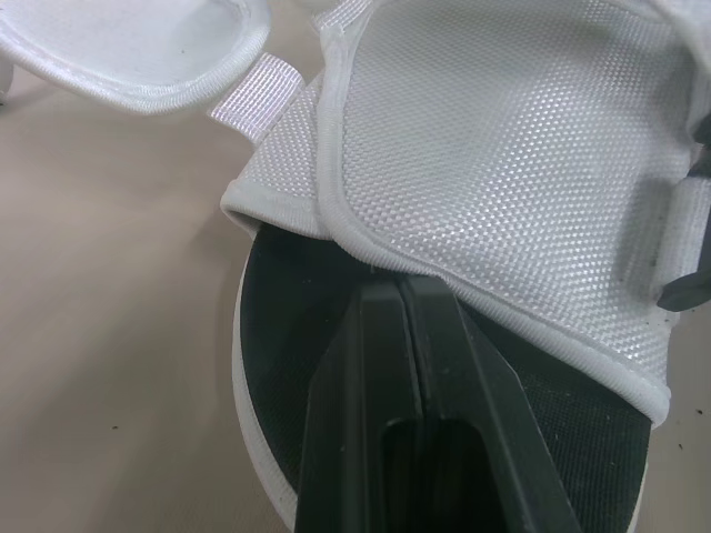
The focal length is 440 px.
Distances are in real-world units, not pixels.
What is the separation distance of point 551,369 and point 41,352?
0.377 feet

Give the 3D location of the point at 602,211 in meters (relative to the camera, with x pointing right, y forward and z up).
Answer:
(0.053, 0.093, 0.012)

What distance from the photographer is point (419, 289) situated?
70 millimetres

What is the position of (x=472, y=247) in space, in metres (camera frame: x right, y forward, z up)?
(0.022, 0.082, 0.004)

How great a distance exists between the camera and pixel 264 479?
0.276 feet

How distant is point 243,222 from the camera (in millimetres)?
112

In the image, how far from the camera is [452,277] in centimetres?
8.1

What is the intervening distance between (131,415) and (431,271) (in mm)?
74

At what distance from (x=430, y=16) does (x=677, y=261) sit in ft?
0.262

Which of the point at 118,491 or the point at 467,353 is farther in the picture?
the point at 118,491

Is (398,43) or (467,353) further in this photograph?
(398,43)

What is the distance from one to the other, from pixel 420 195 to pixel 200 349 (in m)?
0.064

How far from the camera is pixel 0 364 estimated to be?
0.330 ft

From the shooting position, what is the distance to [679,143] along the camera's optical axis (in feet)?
0.298

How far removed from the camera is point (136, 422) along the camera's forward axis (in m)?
0.097

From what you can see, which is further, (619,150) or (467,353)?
(619,150)

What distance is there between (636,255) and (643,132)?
2.8 centimetres

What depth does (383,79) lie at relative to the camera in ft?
0.346

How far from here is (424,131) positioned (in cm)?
9.7

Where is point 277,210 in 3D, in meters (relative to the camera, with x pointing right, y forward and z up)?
(-0.018, 0.100, 0.013)

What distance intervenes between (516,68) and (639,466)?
0.088 meters
